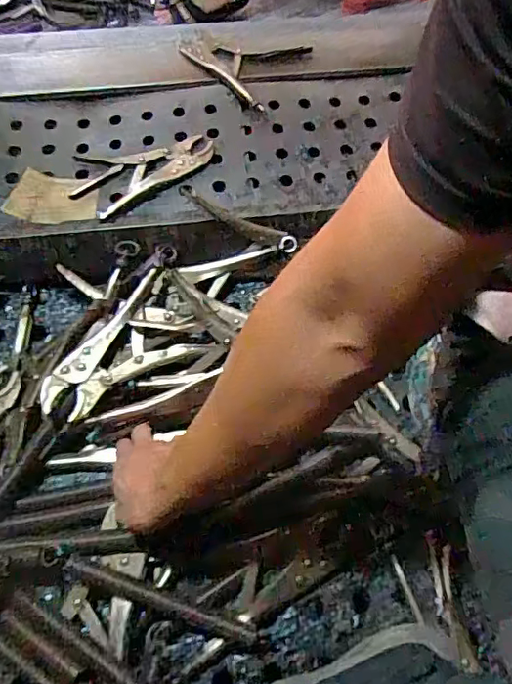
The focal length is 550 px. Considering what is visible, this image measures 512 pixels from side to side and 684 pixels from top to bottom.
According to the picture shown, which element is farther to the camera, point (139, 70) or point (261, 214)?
point (139, 70)

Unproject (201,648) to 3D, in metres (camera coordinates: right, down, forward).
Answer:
(-0.054, 0.304, 0.604)

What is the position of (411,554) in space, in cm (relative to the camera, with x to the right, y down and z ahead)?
(17.0, 22.7, 63.1)

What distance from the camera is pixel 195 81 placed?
0.871 meters

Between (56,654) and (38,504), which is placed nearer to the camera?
(56,654)

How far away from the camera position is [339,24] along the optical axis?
3.078ft

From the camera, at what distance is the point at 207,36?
88.2cm

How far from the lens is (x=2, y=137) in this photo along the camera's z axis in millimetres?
827

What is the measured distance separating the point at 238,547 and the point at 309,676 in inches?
5.24

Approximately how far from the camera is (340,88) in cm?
86.6

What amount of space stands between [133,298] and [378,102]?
1.687 ft

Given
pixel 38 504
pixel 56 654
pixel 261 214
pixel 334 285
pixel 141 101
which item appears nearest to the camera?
pixel 334 285

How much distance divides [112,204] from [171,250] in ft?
0.487

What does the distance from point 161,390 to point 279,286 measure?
1.073 ft

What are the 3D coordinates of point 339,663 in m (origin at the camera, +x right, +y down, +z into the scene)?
(0.082, 0.307, 0.577)

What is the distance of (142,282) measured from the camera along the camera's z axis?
2.244 ft

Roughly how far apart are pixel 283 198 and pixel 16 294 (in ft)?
1.276

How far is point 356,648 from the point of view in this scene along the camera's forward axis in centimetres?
58.6

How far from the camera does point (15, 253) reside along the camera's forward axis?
0.713 meters

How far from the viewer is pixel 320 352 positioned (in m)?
0.356

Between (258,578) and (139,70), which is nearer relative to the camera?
(258,578)

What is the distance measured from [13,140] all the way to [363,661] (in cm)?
81.6

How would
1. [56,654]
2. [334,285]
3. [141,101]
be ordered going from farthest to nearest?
[141,101]
[56,654]
[334,285]
